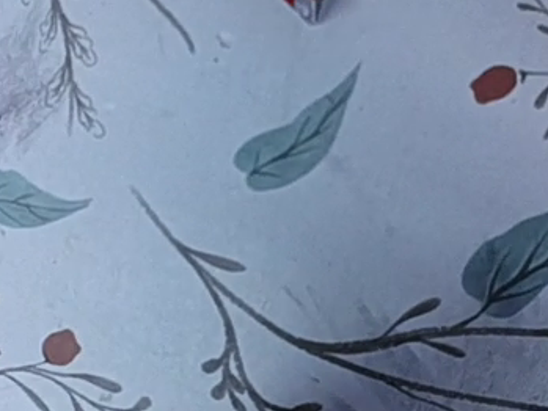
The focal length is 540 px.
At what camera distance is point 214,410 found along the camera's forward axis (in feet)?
0.333

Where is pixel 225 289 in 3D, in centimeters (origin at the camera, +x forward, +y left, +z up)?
(9.7, 0.9, -1.5)

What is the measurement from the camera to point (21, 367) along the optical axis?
0.111 meters

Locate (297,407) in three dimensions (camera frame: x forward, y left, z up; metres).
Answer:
(0.098, -0.004, -0.038)

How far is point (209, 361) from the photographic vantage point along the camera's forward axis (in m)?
0.100

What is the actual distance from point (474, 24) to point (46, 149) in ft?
0.271

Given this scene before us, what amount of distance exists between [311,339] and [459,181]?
0.126 ft

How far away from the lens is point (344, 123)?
87mm

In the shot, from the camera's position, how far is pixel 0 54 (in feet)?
0.327

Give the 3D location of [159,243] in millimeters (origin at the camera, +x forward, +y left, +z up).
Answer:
(98, 21, -7)

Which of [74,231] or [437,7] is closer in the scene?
[437,7]

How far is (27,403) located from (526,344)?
0.110 metres

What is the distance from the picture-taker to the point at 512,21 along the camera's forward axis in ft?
0.258

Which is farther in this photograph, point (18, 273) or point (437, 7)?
point (18, 273)

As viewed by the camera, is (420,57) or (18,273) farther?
(18,273)

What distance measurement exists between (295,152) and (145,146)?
1.10 inches

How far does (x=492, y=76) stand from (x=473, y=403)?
5.9 cm

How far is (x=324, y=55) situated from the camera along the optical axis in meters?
0.086

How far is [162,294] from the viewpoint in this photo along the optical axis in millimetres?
100

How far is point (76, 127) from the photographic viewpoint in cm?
9.8

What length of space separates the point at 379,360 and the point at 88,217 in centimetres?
6.1
